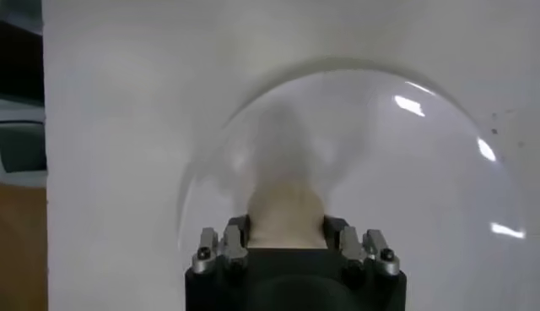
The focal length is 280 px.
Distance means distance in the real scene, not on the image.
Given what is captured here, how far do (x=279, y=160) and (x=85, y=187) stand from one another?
18.6 cm

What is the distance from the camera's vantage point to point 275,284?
13.2cm

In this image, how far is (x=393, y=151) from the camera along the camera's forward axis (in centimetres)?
26.9

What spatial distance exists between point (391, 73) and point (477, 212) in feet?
0.526

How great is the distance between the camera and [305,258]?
15.5 cm

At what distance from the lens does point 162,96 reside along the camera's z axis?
26.8 centimetres

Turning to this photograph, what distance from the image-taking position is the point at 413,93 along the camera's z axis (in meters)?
0.252

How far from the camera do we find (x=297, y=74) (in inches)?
10.92

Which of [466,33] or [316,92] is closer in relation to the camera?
[316,92]

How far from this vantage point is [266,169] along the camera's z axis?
0.261 m

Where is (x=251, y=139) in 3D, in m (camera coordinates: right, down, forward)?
(-0.019, -0.015, 0.253)

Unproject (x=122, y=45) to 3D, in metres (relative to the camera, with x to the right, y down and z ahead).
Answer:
(-0.147, -0.109, 0.269)

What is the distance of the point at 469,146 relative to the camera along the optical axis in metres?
0.265

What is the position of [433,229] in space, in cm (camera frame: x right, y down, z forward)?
(15.8, 7.2, 27.1)

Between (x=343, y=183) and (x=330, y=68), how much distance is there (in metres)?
0.117

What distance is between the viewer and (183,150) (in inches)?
10.52

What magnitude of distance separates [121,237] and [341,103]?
24.1 centimetres

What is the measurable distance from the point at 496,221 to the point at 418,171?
9.3cm

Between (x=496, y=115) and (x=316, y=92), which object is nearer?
(x=316, y=92)

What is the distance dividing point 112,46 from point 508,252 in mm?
443
